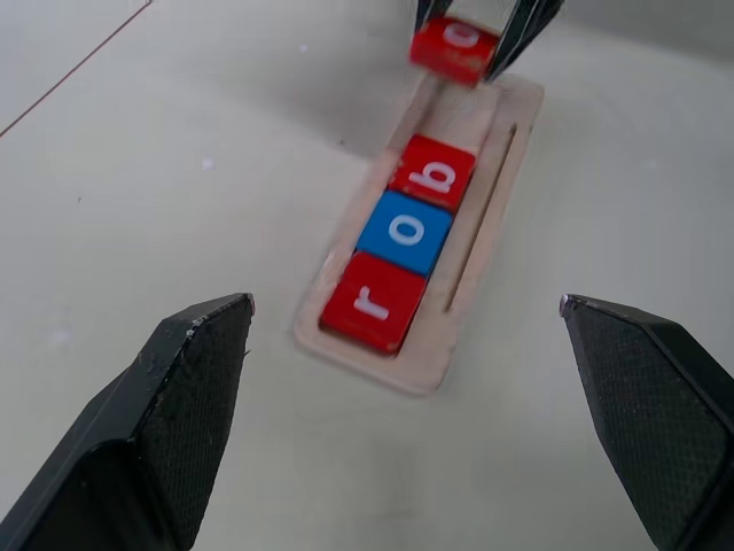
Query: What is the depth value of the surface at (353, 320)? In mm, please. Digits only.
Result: 168
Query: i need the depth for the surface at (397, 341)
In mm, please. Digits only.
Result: 166
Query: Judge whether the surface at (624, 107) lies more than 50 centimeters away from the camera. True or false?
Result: False.
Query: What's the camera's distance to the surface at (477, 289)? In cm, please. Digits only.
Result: 18.3
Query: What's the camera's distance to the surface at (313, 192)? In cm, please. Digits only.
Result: 20.5
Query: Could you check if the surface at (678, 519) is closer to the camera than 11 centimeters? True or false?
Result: True.
